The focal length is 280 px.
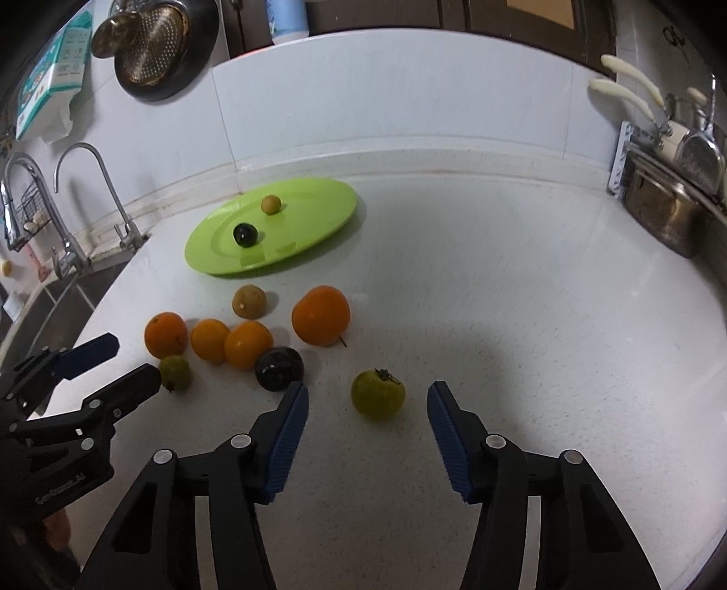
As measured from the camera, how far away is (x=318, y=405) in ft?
0.534

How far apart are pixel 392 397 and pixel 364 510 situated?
6.4cm

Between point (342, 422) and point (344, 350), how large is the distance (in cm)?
5.2

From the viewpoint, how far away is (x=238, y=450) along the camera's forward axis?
0.067 meters

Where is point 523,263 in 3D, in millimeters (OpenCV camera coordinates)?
(151, -47, 239)

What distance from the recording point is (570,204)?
33.0cm

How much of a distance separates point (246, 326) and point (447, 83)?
0.424 meters

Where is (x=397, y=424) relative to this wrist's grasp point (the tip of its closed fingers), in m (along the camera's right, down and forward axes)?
(0.016, 0.028, 0.021)

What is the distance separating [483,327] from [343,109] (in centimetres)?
37.1

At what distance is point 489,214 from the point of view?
11.99 inches

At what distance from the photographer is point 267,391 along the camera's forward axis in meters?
0.172

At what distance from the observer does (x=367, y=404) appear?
0.467 feet

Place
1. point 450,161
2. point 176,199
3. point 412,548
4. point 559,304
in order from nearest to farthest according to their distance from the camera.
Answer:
point 412,548 → point 559,304 → point 450,161 → point 176,199

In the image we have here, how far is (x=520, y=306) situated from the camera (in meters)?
0.202

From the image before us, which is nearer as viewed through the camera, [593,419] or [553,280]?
[593,419]

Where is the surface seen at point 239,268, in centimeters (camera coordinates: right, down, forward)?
(-11.8, -3.9, 23.7)

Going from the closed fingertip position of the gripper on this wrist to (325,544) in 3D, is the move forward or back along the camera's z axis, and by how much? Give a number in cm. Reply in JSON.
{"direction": "back", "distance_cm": 2.5}

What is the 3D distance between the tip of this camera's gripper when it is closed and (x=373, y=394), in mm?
14

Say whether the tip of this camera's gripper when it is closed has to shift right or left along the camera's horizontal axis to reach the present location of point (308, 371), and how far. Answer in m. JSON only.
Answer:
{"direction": "left", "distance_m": 0.040}

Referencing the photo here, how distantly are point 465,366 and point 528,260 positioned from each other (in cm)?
14.6

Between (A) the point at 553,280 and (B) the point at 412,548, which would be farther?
(A) the point at 553,280

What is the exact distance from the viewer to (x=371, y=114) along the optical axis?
0.349 metres

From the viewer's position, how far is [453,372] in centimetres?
17.0

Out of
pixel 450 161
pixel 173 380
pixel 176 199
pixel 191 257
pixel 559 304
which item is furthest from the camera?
pixel 176 199

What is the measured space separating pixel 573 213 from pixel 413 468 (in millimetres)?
402

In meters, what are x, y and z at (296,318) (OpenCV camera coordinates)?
(-0.046, 0.005, 0.177)

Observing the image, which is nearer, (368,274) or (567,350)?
(567,350)
